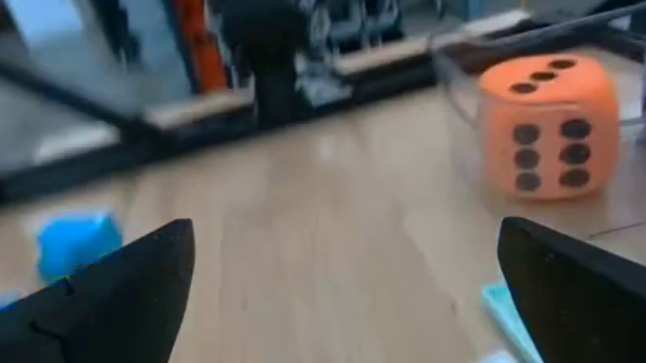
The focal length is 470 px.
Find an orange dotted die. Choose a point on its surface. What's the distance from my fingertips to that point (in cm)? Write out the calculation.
Where the fingertips would meet: pixel (345, 235), depth ≈ 10.9 cm
Orange dotted die: pixel (549, 102), depth ≈ 28.7 cm
Forward = object depth - fingertip depth = 28.7 - 10.9 = 17.8 cm
Right of the fingertips ≈ 14.2 cm
Down from the fingertips ≈ -5.1 cm
Distance = sqrt(forward^2 + right^2 + down^2) = sqrt(17.8^2 + 14.2^2 + (-5.1)^2) = 23.3 cm
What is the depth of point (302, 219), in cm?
38.7
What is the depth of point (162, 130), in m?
0.529
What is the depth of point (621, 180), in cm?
33.2
